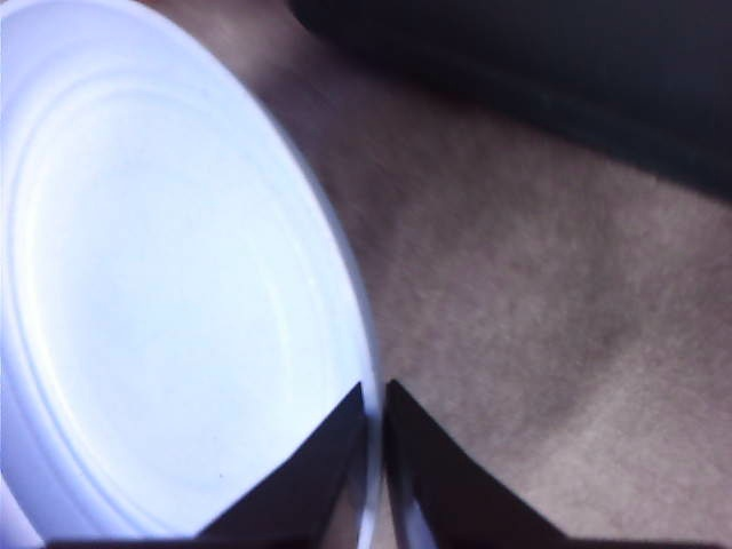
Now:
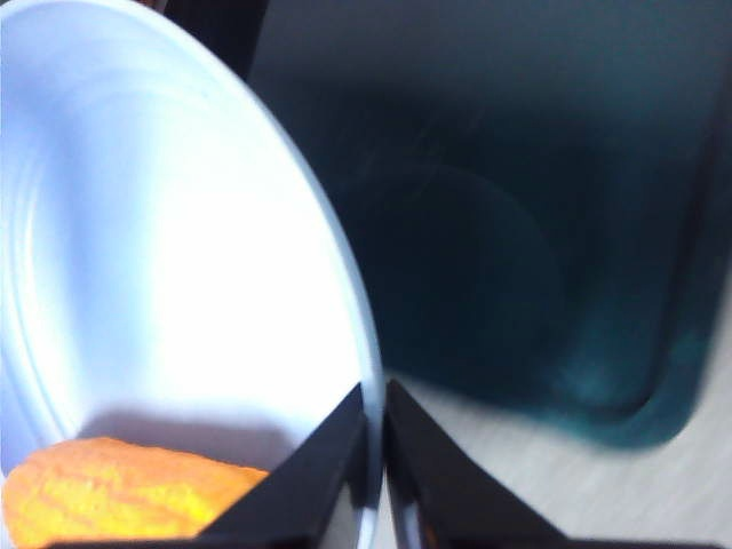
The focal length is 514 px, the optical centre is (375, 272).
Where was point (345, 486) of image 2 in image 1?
on the gripper
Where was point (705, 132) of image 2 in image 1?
out of view
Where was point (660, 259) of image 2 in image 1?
out of view
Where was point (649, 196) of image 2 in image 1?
out of view
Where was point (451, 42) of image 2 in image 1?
out of view
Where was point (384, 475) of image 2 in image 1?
on the gripper
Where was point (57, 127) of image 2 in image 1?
out of view
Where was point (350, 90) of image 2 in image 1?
out of view
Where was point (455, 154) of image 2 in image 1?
out of view
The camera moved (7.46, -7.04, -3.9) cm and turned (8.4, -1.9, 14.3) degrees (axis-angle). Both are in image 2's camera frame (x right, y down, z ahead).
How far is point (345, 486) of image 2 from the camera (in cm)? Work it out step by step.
Same point in image 1: it moves with the camera, so can't triangulate
Depth by eye ≈ 8.2 cm
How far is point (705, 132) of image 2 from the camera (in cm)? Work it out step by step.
Same point in image 1: out of view, so can't triangulate
Depth by eye ≈ 15.5 cm
